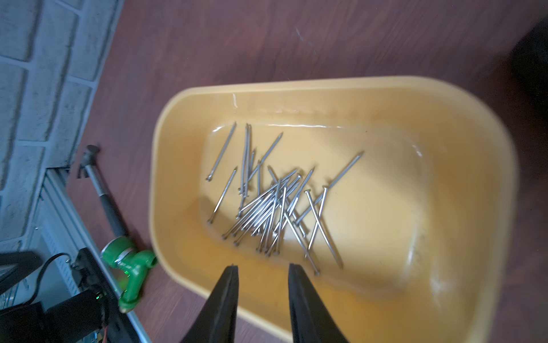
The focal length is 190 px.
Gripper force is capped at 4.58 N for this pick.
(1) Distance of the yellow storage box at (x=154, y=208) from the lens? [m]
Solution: 0.188
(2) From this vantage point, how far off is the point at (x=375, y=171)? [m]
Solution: 0.159
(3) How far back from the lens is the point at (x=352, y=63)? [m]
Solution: 0.165
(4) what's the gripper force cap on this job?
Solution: The gripper force is capped at 4.58 N.
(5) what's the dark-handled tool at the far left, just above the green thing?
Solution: a hammer
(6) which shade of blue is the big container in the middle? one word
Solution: Yellow
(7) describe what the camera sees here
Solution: A yellow plastic bin with a pile of metal nails sits on a reddish-brown surface, with a hammer and a green object to its left and dark gripper fingers at the bottom.
